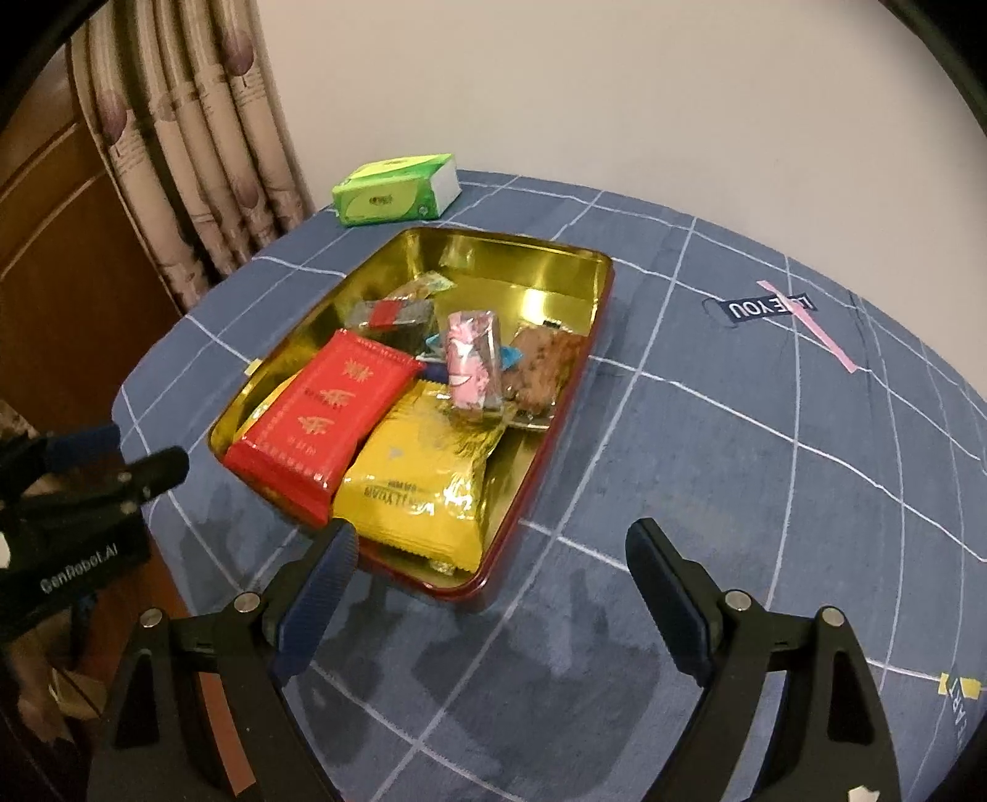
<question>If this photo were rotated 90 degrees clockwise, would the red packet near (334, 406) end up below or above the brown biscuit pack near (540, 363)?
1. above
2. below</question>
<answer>1. above</answer>
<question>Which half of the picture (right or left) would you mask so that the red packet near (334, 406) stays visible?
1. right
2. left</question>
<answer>1. right</answer>
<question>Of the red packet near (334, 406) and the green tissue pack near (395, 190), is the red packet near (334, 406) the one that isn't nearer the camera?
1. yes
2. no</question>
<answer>2. no</answer>
